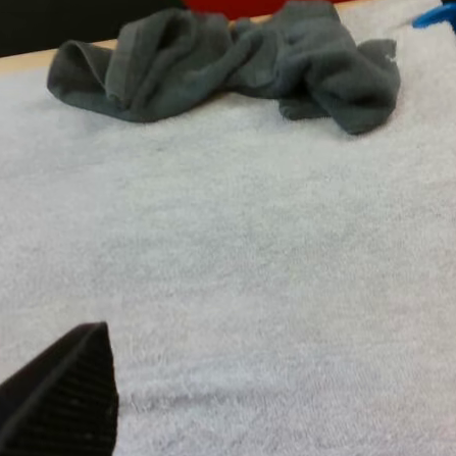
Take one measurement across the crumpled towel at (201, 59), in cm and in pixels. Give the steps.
Actual size ≈ 34.0 cm
Opposite edges: (58, 51), (398, 71)
Apparent size = √((398 − 58)² + (71 − 51)²) = 341 px
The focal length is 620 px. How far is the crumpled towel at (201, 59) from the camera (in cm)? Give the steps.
Depth = focal length × actual size / apparent size = 620 × 34.0 / 341 = 61.8 cm
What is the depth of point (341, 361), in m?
0.398
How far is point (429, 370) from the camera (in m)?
0.383
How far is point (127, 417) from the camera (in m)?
0.395
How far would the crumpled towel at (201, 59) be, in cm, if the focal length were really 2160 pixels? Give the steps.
Depth = focal length × actual size / apparent size = 2160 × 34.0 / 341 = 215.4 cm
